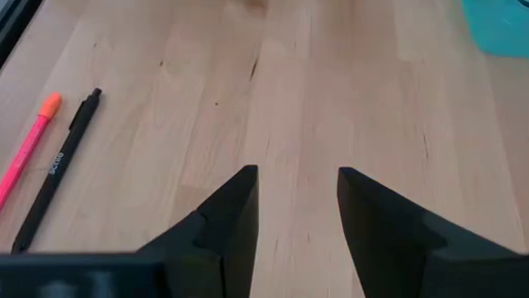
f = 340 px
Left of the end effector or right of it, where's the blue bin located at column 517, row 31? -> right
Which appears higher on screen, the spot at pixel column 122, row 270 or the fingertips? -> the fingertips
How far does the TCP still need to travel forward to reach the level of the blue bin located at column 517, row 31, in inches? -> 9.4 inches
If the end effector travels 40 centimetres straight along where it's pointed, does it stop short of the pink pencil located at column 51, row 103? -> no
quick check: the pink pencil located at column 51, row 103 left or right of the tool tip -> left
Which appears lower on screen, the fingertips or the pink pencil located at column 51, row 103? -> the fingertips
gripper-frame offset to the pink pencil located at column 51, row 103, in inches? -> left by 7.6 inches, down by 1.0 inches, forward by 7.0 inches
